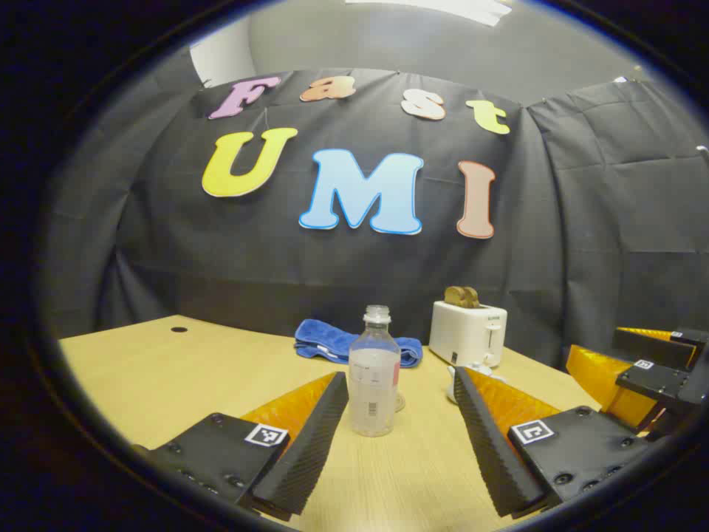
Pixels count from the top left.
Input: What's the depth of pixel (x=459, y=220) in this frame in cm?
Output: 67.1 centimetres
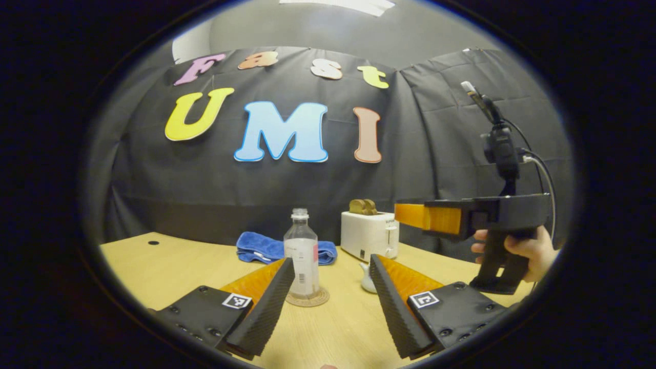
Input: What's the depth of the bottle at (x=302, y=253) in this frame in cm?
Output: 28.5 centimetres
